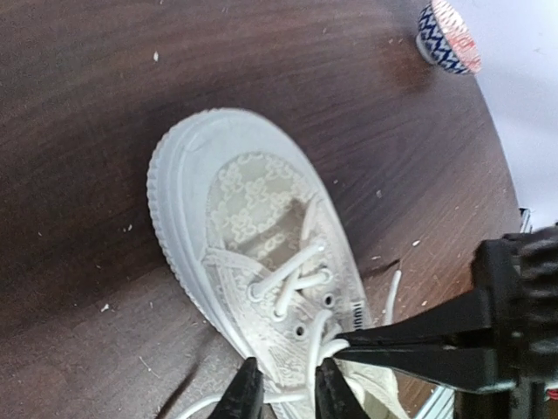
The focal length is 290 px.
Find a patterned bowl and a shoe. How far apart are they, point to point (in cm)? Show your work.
Patterned bowl: pixel (446, 44), depth ≈ 26.4 cm
Shoe: pixel (250, 235), depth ≈ 15.2 cm
Gap across the image ≈ 29.3 cm
Depth gap = 26.4 - 15.2 = 11.2 cm
Straight-line distance = sqrt(gap across the image^2 + depth gap^2) = sqrt(29.3^2 + 11.2^2) = 31.4 cm
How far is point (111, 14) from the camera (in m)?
0.14
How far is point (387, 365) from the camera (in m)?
0.12
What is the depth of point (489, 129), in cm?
41.4
